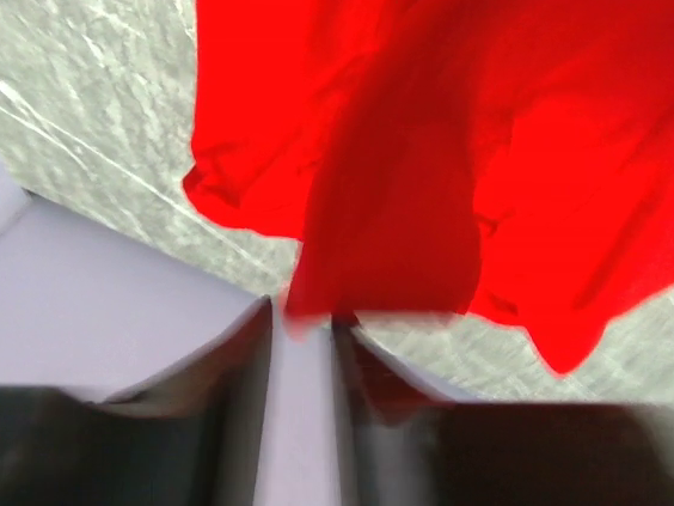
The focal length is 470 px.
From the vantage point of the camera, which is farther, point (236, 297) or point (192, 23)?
point (236, 297)

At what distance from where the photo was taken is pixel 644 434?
0.033 meters

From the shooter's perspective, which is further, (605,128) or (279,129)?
(279,129)

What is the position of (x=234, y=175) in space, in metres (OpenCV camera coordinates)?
(-0.052, -0.040, 0.238)

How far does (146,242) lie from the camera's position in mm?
407

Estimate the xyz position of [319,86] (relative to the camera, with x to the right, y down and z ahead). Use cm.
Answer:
(-0.8, -7.2, 20.3)

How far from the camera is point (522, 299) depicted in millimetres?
267

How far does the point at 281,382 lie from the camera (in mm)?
436

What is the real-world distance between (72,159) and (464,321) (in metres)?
0.304

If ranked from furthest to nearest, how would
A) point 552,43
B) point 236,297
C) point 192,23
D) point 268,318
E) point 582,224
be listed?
1. point 236,297
2. point 582,224
3. point 192,23
4. point 552,43
5. point 268,318

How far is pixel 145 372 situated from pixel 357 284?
1.068 feet

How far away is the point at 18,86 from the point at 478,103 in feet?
0.902

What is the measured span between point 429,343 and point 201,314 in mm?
218

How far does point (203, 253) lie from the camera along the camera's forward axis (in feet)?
1.257

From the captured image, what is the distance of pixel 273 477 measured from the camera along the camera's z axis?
39.7cm

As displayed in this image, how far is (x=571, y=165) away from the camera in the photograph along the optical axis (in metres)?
0.204

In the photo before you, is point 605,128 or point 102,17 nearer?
point 605,128

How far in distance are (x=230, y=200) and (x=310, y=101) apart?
0.066m

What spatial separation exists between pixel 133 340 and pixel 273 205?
26.0 cm

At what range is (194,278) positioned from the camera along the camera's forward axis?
1.512 ft

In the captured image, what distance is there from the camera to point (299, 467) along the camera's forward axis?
40.7 centimetres

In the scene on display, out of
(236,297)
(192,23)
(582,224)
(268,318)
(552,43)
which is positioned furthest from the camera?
(236,297)

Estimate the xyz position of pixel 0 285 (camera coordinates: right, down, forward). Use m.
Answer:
(-0.307, 0.030, 0.412)
